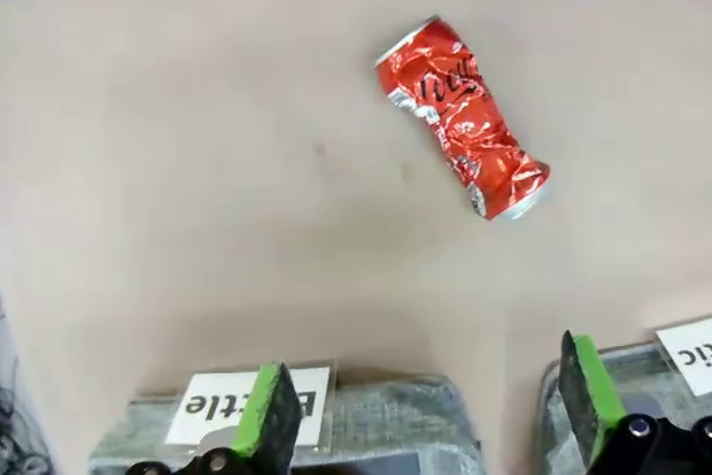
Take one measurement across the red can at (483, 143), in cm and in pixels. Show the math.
Real span ≈ 12.2 cm
Edges: (402, 39), (531, 205)
Span in the image = sqrt((531 - 402)^2 + (205 - 39)^2) = 210 px
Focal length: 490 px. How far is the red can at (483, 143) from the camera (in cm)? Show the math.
Depth = focal length * real span / span in the image = 490 * 12.2 / 210 = 28.5 cm
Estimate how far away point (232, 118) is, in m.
0.304
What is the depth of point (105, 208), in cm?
31.3
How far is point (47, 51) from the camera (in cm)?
28.6
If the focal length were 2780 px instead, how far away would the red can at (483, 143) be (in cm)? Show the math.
Depth = focal length * real span / span in the image = 2780 * 12.2 / 210 = 161.5 cm
